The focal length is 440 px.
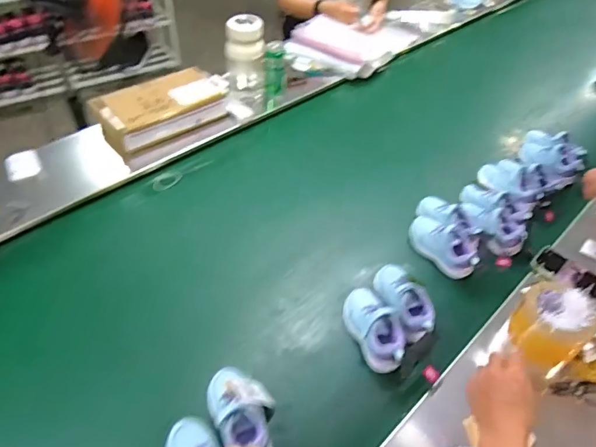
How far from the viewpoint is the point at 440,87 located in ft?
4.763

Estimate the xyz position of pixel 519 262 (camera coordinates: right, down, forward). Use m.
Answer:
(0.447, 0.080, 0.888)

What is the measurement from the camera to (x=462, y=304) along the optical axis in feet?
2.746

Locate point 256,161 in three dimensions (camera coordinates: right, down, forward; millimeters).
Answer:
(-113, -169, 1208)

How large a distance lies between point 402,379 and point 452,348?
0.116 meters

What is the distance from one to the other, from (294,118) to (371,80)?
1.050 feet

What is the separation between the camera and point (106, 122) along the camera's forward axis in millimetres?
1025

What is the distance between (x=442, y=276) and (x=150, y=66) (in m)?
2.037

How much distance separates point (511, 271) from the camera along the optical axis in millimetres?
875

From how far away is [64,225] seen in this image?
0.931 meters

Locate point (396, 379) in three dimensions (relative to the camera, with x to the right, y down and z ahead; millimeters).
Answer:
(161, 256, 720)

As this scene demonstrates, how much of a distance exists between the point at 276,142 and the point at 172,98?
0.305 metres

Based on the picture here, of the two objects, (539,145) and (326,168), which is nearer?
(539,145)

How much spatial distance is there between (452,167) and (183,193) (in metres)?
0.794

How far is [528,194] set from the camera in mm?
958

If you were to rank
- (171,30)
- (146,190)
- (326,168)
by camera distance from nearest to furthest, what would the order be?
(146,190) < (326,168) < (171,30)

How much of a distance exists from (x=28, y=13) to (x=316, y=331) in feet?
6.197

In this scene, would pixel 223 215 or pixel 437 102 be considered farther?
pixel 437 102

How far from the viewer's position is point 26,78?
2.045 m

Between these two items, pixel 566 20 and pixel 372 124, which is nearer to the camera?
pixel 372 124

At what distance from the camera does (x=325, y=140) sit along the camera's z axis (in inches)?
51.90

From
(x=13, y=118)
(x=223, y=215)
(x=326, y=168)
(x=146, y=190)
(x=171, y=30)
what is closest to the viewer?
(x=146, y=190)

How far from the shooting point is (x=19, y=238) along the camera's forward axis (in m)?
0.906
